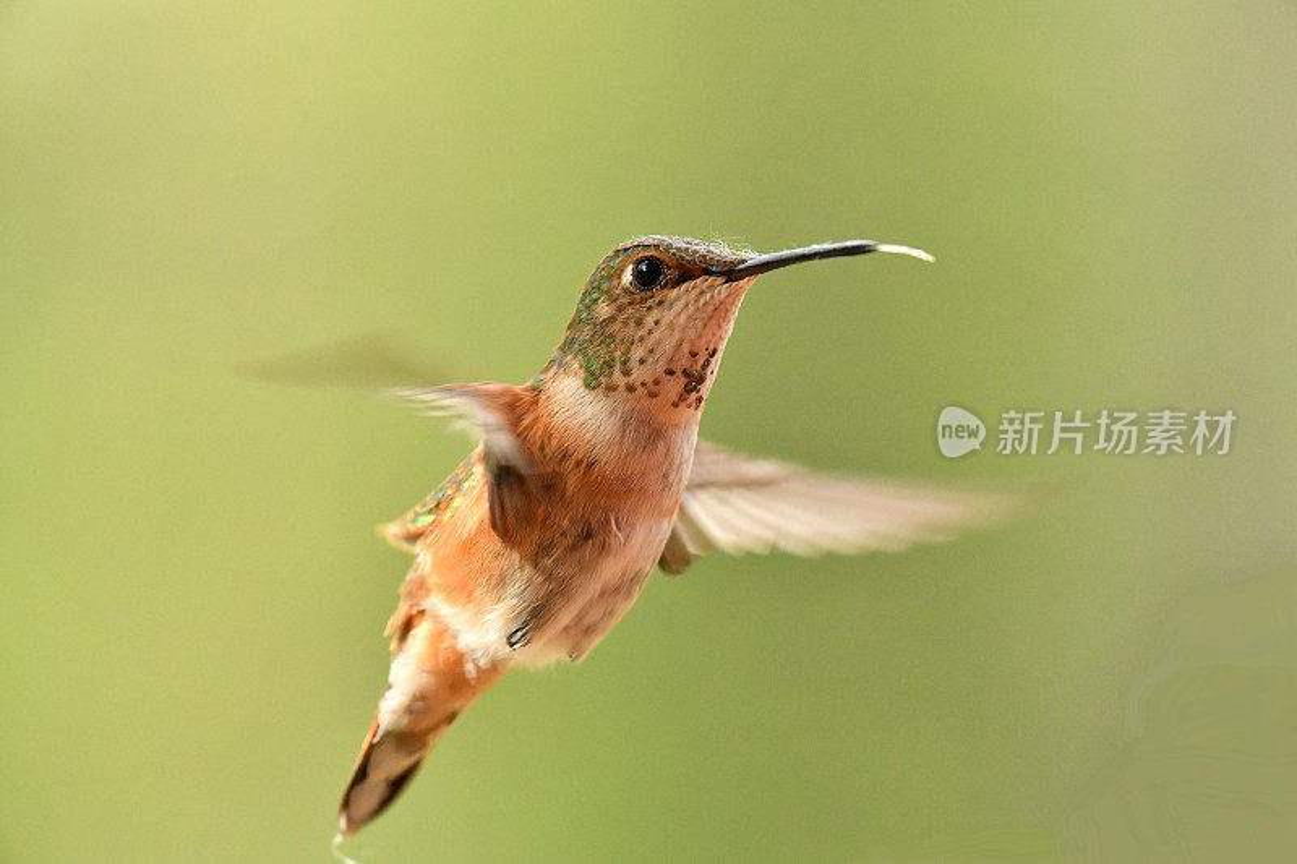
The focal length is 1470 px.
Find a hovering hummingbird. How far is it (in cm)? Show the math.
Position in the image: (602, 495)
Edge pixels: (339, 811), (923, 252)
Span in the image = sqrt((923 - 339)^2 + (811 - 252)^2) = 808 px
Physical span: about 7.8 cm
Depth = focal length * physical span / span in the image = 1470 * 7.8 / 808 = 14.2 cm
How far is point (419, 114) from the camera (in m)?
0.206
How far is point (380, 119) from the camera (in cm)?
20.8
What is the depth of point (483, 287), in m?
0.202
